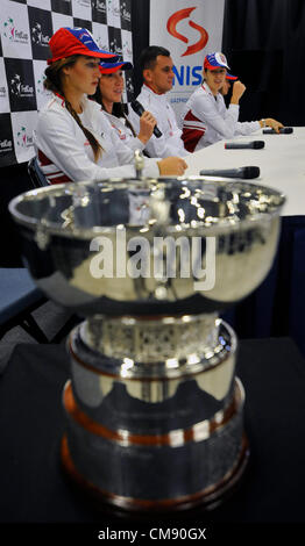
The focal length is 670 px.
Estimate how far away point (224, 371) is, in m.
1.09
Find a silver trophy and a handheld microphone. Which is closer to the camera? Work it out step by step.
Silver trophy: at (151, 329), depth ≈ 105.1 cm
Handheld microphone: at (233, 172), depth ≈ 286.4 cm
Compare the depths: 105.1 < 286.4
Closer: silver trophy
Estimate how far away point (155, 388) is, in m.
1.05
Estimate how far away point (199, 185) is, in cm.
130.1
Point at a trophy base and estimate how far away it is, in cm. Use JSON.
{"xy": [156, 505], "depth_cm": 106.4}
